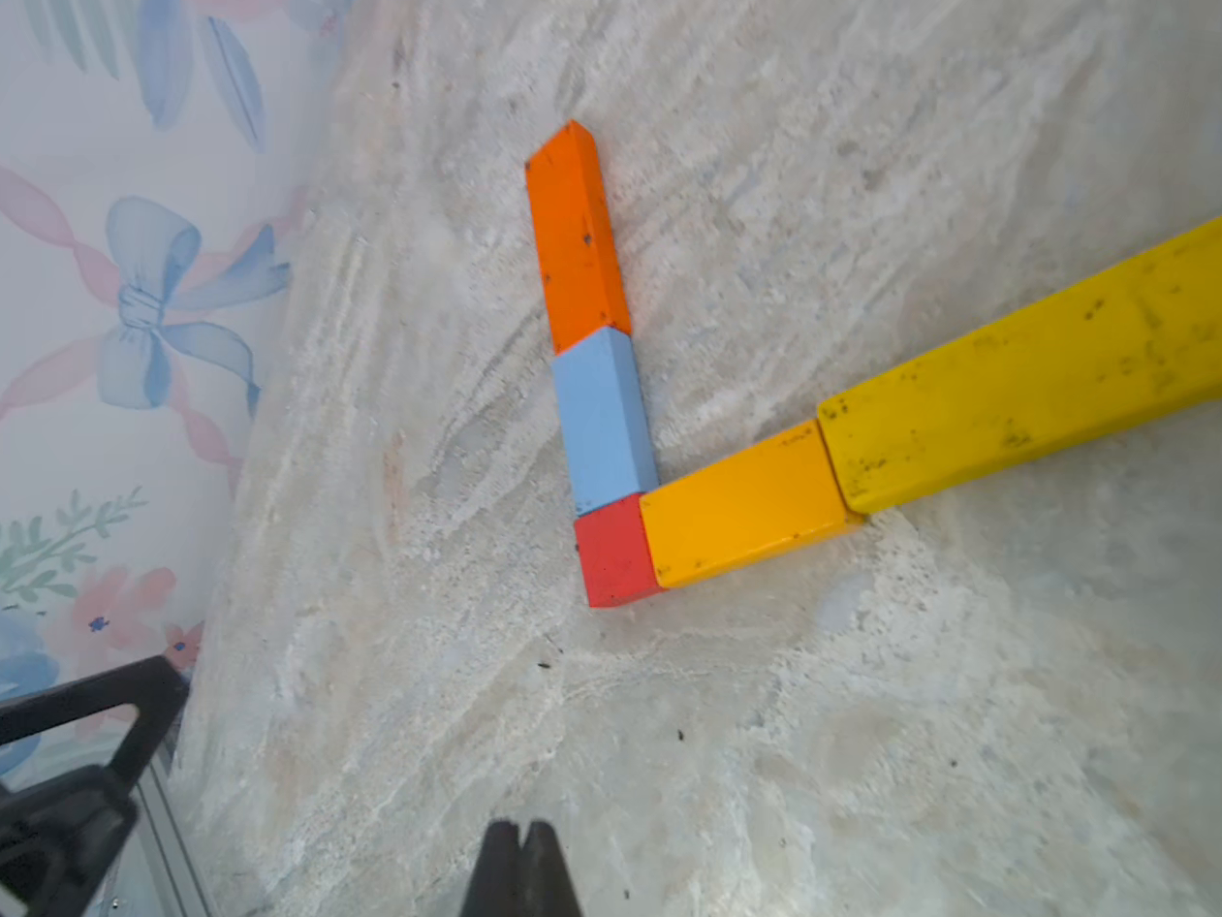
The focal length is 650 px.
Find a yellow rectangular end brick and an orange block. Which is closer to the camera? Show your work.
Yellow rectangular end brick: at (759, 505), depth ≈ 18.8 cm
Orange block: at (584, 296), depth ≈ 24.6 cm
Comparison: 18.8 < 24.6
Closer to the camera: yellow rectangular end brick
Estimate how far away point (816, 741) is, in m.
0.183
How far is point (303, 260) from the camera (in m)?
0.459
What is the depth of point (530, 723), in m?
0.258
